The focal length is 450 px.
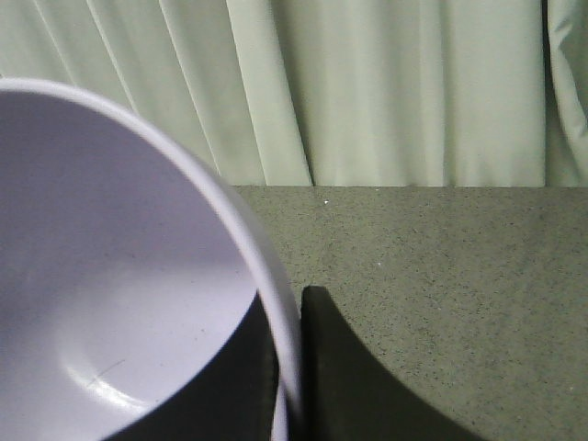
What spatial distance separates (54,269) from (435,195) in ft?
2.164

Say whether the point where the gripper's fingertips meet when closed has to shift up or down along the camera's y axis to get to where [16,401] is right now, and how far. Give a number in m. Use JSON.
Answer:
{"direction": "down", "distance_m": 0.033}

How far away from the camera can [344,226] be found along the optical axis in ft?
2.367

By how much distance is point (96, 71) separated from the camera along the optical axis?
2.684 ft

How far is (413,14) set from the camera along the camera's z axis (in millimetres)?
633

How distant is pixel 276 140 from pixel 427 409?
2.428 ft

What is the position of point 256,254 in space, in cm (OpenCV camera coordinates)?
(-0.8, 1.0, 9.6)

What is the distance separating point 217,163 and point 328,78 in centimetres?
27.3

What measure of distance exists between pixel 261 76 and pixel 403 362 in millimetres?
472

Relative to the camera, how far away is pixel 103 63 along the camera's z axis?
31.75 inches

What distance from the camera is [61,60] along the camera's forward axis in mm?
843

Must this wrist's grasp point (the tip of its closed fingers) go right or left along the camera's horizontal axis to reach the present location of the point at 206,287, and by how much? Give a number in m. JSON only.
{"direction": "left", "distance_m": 0.030}

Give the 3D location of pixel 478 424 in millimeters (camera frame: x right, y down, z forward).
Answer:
(179, 212, 442)

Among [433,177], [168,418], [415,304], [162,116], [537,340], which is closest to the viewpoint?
[168,418]

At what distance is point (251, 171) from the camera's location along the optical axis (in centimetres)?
86.3

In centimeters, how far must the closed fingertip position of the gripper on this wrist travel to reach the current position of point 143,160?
6.4

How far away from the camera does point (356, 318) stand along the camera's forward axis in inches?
22.54

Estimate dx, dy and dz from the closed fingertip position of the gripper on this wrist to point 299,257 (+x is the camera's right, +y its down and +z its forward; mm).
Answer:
(8, 48, 564)

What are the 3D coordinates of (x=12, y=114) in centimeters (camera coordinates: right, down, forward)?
(-7.4, -2.4, 12.0)

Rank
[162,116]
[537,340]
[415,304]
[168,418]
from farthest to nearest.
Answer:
[162,116], [415,304], [537,340], [168,418]

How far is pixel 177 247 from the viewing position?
155 millimetres

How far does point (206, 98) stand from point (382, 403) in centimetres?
76.3

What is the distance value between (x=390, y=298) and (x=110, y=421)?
476mm

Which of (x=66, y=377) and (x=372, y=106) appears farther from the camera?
(x=372, y=106)

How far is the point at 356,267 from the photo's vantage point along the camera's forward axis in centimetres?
64.3

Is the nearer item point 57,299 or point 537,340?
point 57,299

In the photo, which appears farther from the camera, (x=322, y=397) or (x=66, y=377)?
(x=66, y=377)
